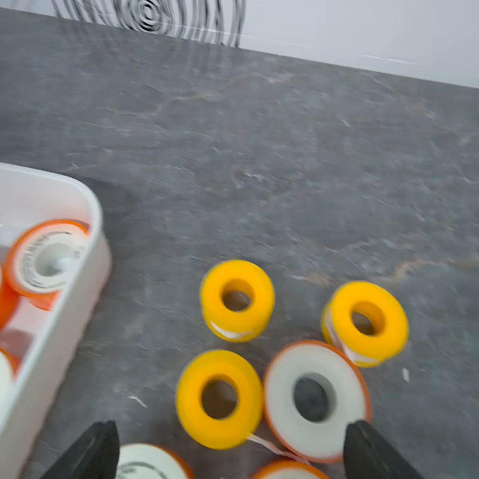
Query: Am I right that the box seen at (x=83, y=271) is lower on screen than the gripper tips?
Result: No.
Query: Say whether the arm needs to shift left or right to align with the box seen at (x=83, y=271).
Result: Left.
